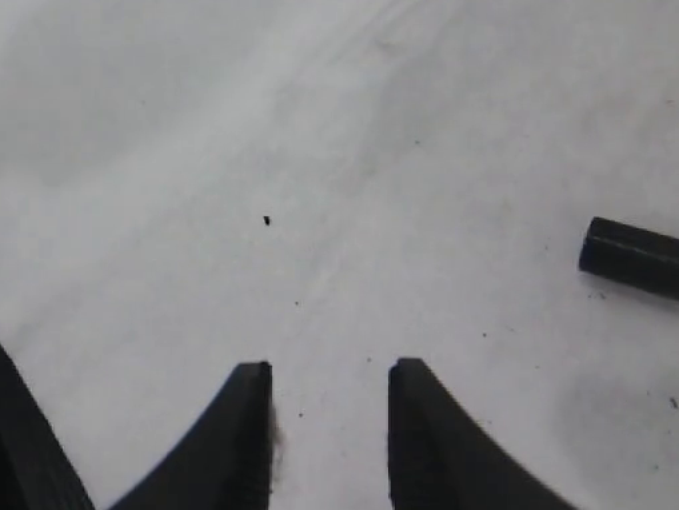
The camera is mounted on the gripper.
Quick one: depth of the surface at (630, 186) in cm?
20.8
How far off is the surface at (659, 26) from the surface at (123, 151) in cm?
21.2
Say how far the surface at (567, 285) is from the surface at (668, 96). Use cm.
6.9
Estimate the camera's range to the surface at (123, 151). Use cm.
28.0
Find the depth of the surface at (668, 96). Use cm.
20.9
